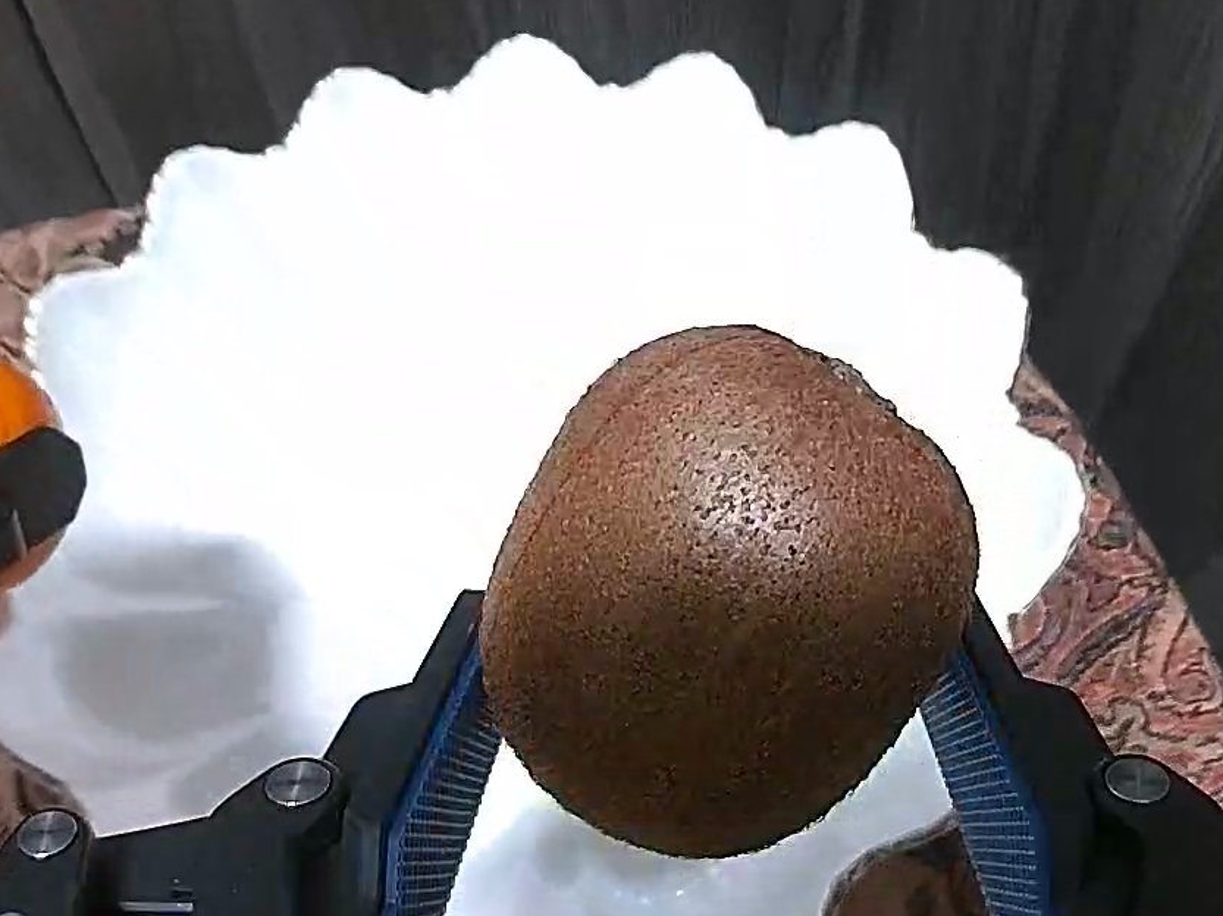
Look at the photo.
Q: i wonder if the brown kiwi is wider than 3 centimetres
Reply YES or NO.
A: YES
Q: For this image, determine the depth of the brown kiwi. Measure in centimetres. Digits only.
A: 8.2
